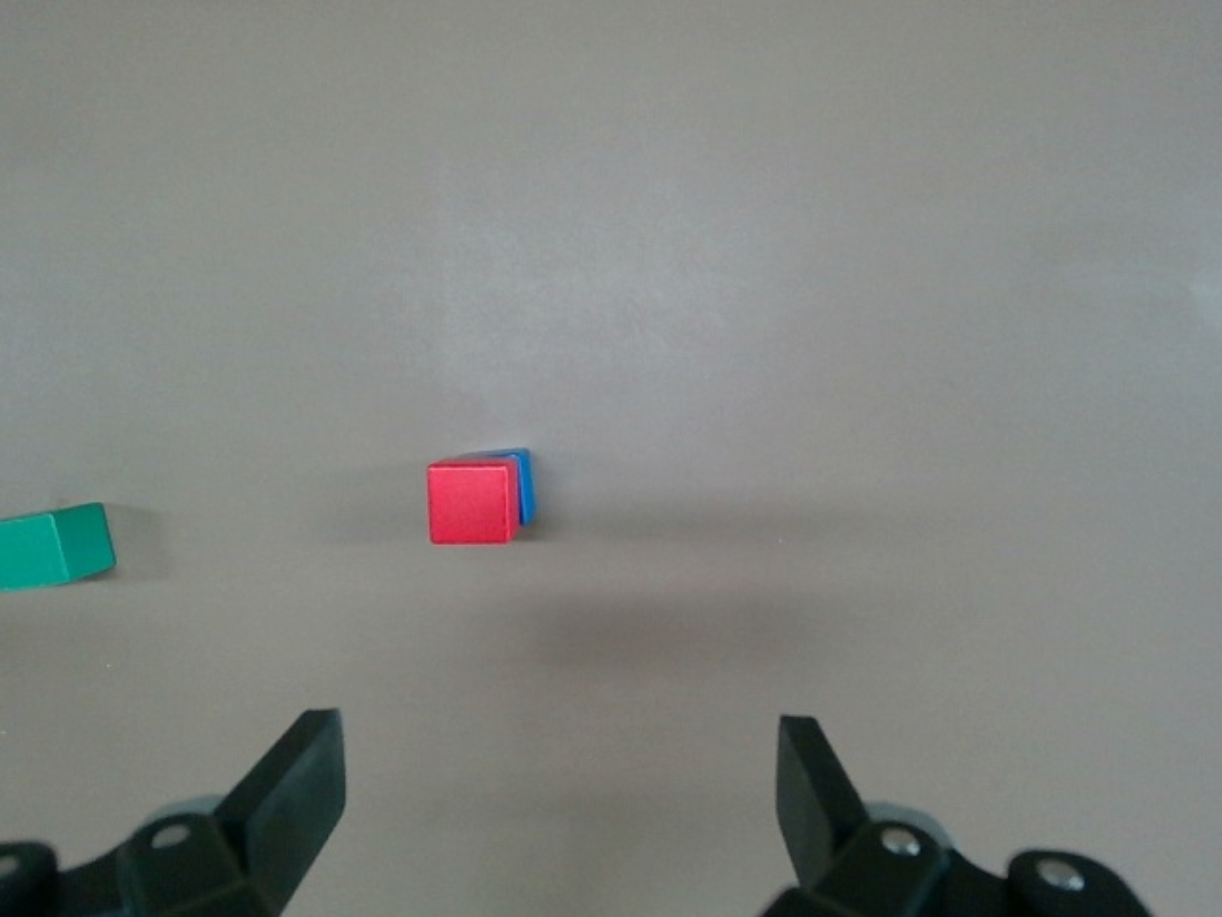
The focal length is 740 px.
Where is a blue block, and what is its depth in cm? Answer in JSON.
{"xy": [527, 482], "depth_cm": 52.3}
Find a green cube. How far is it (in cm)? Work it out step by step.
Location: (62, 545)
Endpoints: (46, 513), (59, 583)
Size in pixels = √((59 - 46)² + (583 - 513)²) = 71 px
Actual size ≈ 4.9 cm
Distance = focal length × actual size / size in pixels = 740 × 4.9 / 71 = 51.1 cm
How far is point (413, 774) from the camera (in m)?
0.567
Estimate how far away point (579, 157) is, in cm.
52.1
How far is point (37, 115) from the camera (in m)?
0.519
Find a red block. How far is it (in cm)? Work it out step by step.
Location: (472, 491)
Endpoints: (428, 500), (518, 500)
Size in pixels = 518 - 428 = 90 px
Actual size ≈ 5.4 cm
Distance = focal length × actual size / size in pixels = 740 × 5.4 / 90 = 44.4 cm
